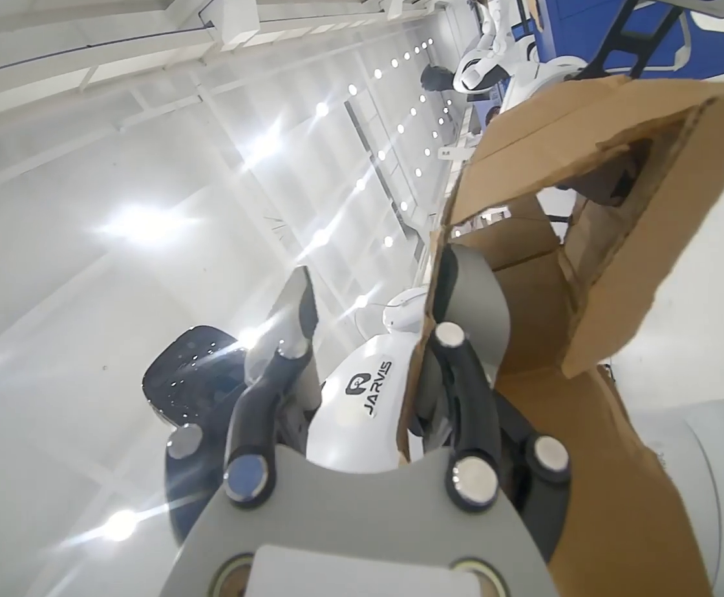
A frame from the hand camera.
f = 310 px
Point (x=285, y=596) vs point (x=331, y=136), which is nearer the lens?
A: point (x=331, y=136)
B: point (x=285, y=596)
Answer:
B
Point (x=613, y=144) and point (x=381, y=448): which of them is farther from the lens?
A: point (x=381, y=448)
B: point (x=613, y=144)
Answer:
A
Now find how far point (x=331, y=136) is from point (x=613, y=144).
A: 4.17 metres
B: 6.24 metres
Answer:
B
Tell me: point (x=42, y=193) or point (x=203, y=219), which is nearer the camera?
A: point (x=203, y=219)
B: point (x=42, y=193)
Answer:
B
